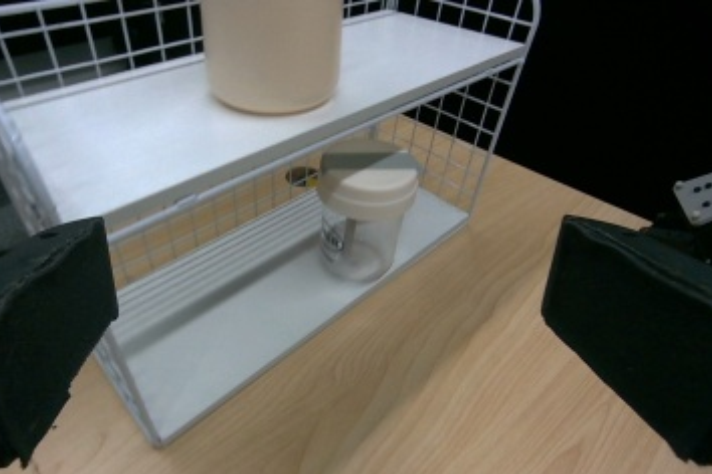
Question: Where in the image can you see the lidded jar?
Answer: x=367, y=211

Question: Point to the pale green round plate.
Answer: Pale green round plate not found.

